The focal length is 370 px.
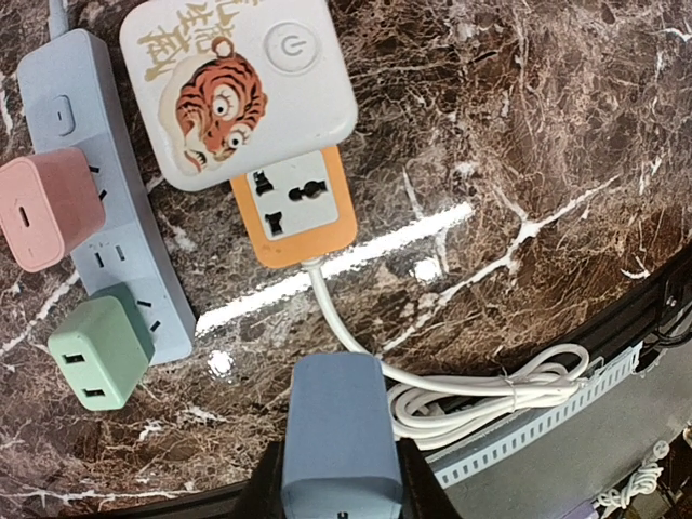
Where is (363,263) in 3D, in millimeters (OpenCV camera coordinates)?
(15, 1, 211)

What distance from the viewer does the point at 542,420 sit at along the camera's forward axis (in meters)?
0.30

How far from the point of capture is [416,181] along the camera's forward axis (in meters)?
0.20

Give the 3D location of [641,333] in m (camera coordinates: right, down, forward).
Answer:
(0.333, 0.079, 0.305)

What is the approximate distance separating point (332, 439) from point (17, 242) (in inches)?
5.19

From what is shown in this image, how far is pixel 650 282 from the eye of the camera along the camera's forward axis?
0.28m

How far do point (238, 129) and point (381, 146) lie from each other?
0.375 feet

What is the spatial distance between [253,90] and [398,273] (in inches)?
6.00

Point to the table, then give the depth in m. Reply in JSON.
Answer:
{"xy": [562, 162], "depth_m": 0.213}

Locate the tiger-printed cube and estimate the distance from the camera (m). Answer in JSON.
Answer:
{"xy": [233, 81], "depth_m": 0.084}

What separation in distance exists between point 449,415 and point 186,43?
24.0cm

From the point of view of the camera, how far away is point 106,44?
0.454 ft

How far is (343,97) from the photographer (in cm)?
9.1

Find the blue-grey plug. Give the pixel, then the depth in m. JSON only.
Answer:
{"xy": [337, 427], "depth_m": 0.081}

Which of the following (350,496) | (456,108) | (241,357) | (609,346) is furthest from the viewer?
(609,346)

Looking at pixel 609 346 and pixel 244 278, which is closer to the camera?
pixel 244 278

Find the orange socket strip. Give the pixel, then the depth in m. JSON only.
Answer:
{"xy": [294, 203], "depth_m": 0.161}

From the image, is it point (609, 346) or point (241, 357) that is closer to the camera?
point (241, 357)

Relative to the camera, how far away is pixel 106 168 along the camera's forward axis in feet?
0.46

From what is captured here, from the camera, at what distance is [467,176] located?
20.4 cm

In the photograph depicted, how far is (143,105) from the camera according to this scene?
82mm
